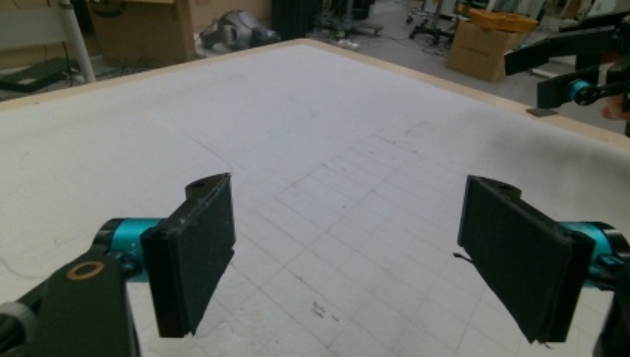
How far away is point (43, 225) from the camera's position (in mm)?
196

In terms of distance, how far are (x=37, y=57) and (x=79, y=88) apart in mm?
2095

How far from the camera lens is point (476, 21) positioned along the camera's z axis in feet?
7.74

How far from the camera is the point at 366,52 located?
2.77 meters

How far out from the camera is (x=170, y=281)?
0.212 ft

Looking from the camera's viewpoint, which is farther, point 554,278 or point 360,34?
point 360,34

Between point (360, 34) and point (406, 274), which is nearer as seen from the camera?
point (406, 274)

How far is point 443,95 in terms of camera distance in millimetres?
431

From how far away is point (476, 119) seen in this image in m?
0.38

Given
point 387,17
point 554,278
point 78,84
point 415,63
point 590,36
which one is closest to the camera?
point 554,278

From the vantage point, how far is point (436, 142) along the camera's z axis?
32.6 centimetres

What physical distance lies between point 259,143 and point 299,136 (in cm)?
4.1

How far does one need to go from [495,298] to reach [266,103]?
0.28 m

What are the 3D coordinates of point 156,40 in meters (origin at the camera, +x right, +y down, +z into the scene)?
(-0.990, -0.858, 2.000)

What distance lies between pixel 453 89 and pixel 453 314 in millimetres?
404

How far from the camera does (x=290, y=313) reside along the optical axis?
165 millimetres

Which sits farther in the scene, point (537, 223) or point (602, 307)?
point (602, 307)

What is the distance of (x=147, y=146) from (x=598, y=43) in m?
0.43

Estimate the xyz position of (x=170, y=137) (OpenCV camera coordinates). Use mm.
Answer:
(-130, -36, 287)

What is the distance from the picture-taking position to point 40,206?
0.682 ft

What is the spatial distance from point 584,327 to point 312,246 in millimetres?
155

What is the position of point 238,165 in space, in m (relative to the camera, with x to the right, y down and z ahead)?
(-0.063, -0.010, 0.263)

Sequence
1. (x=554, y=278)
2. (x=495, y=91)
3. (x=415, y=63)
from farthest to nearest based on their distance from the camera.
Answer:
(x=415, y=63), (x=495, y=91), (x=554, y=278)
